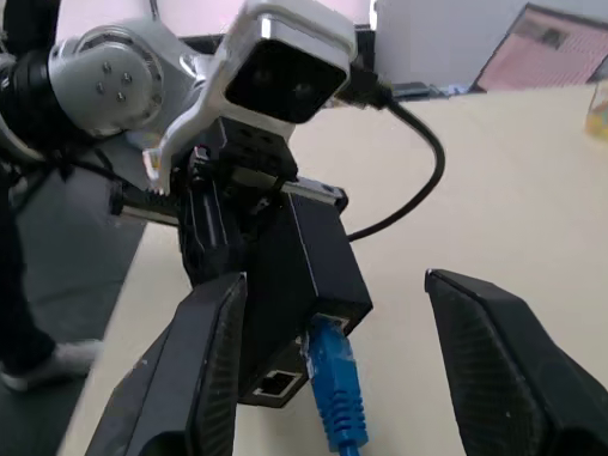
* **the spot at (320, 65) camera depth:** 6 inches
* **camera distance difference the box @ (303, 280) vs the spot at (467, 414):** 2 inches
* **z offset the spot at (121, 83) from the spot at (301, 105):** 3 inches
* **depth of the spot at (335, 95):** 7 inches
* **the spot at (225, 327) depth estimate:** 3 inches
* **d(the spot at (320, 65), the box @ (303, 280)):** 3 inches
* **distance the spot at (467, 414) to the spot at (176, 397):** 2 inches
